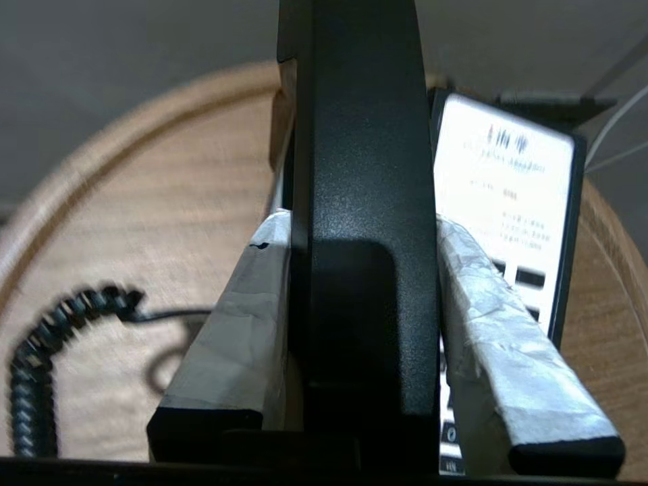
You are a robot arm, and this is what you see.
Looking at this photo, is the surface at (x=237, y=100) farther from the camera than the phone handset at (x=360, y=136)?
Yes.
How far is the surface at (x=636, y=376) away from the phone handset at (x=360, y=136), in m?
0.285
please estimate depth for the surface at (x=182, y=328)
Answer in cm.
22.2
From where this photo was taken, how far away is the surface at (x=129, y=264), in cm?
22.0
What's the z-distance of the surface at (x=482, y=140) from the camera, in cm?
22.4
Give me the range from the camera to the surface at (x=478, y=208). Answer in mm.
220
